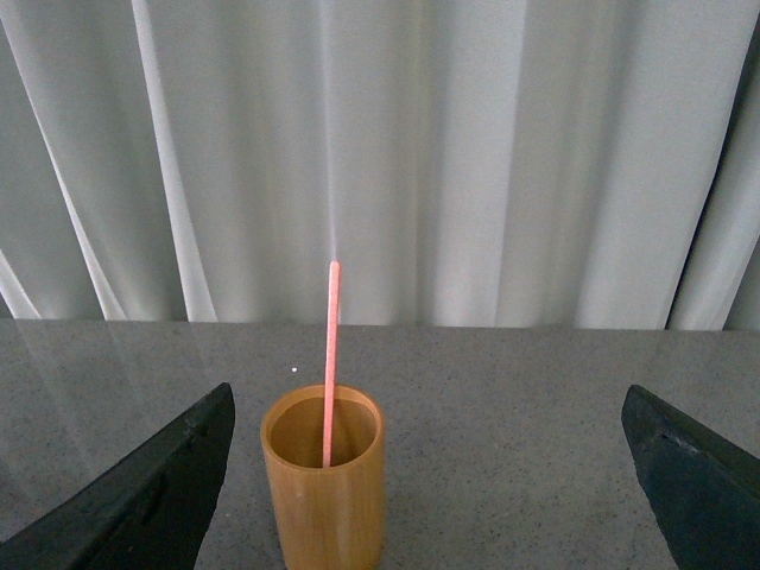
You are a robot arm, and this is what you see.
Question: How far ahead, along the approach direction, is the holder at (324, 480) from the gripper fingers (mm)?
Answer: 111 mm.

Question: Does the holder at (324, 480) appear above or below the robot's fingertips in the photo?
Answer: Below.

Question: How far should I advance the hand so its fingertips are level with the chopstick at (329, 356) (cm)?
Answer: 19.2 cm.

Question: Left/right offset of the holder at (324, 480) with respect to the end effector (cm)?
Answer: Left by 4.2 cm.

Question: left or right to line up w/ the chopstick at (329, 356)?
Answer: Left.

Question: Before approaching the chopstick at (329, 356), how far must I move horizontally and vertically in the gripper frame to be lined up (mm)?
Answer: Left by 45 mm, then down by 139 mm.

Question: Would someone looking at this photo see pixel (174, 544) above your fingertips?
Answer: No.

